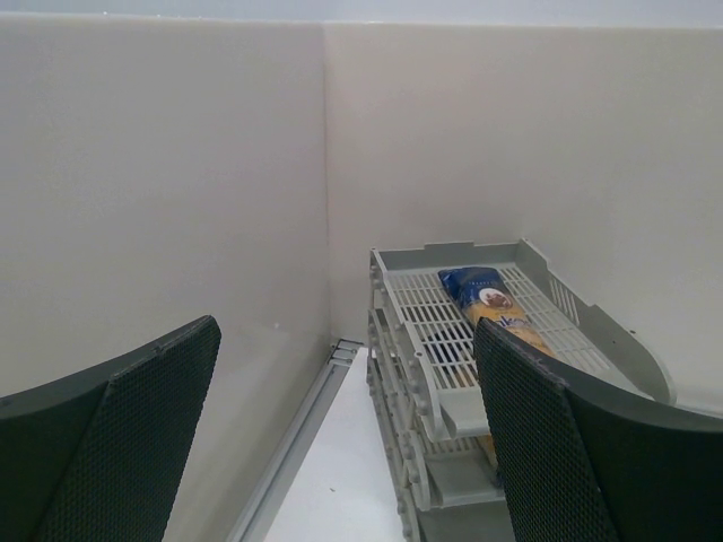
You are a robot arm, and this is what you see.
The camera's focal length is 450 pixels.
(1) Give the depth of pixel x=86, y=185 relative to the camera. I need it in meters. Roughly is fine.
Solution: 0.29 meters
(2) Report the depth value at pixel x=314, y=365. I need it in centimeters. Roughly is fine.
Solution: 83 centimeters
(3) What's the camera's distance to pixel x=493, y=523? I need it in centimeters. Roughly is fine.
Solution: 54 centimeters
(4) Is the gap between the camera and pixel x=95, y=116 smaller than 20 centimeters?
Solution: no
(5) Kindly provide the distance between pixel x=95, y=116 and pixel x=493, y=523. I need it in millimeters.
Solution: 583 millimeters
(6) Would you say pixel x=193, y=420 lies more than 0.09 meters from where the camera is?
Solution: yes
